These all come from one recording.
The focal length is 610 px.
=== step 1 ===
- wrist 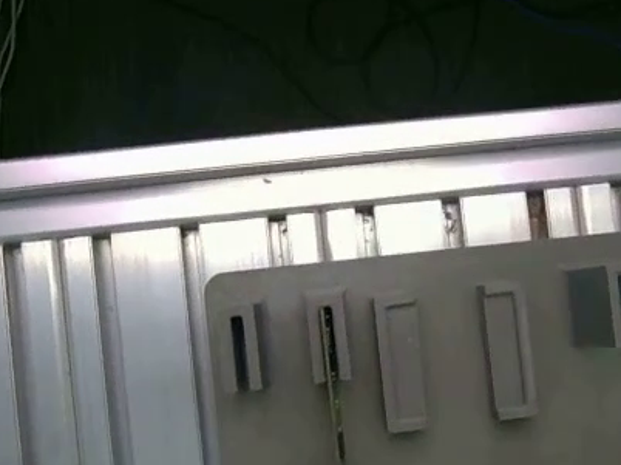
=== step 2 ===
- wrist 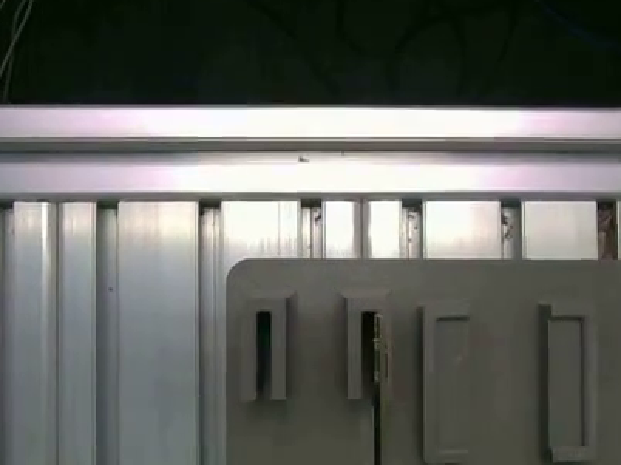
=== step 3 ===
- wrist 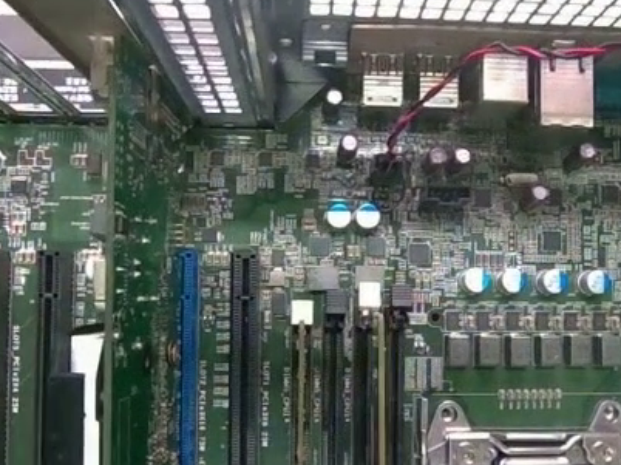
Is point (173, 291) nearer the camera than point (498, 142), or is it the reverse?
Point (173, 291)

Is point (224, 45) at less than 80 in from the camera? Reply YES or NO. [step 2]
YES

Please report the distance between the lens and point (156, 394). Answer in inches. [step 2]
9.3 in

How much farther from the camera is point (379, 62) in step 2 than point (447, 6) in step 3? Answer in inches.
36.3 in

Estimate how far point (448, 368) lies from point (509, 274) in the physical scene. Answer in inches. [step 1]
2.0 in

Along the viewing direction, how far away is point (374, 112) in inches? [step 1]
44.2 in

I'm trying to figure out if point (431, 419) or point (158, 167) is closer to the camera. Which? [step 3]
Point (158, 167)

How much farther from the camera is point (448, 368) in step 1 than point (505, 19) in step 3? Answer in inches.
3.5 in

